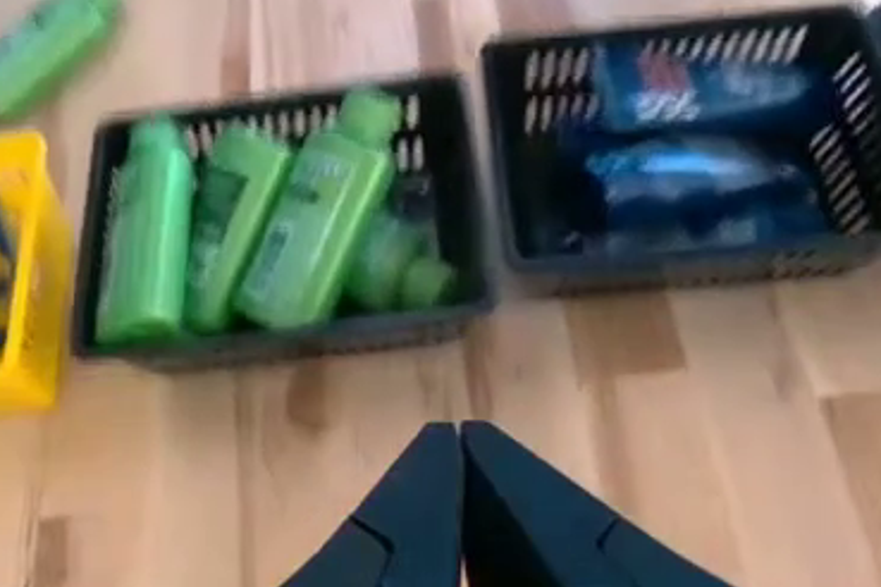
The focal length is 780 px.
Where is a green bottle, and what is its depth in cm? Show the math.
Pixel: (344, 170)
Edge pixels: (273, 327), (378, 92)
Apparent span = √((378 − 273)² + (327 − 92)²) = 257 px
Physical span ≈ 9.9 cm
Depth = focal length × physical span / apparent span = 780 × 9.9 / 257 = 30.0 cm
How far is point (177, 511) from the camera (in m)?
0.30
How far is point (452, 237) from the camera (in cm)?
32.0
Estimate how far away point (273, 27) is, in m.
0.41
